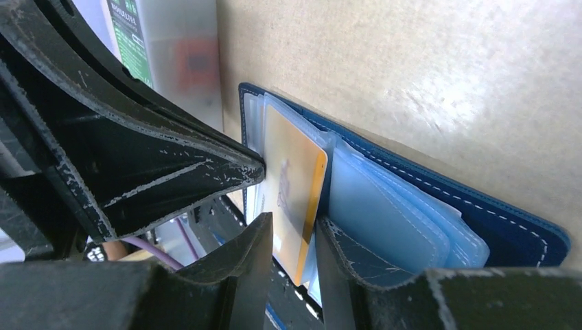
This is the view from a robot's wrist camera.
Operator: Someone directly in front of the camera, looking back at it, wants to face the card holder seen at (528,242). Should they turn left or right?
Robot: Left
Operator: Which way should the card holder seen at (528,242) be pushed to move it toward the middle of the photo, left or right?
Robot: Left
